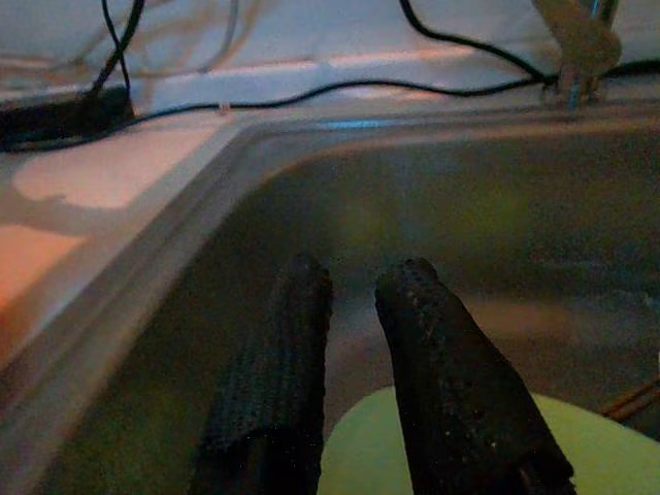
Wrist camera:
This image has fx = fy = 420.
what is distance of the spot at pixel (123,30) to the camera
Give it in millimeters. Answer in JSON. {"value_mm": 361}
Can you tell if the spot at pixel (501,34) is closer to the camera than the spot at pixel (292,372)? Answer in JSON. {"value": false}
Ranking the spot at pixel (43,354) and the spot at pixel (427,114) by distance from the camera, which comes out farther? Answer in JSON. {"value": "spot at pixel (427,114)"}
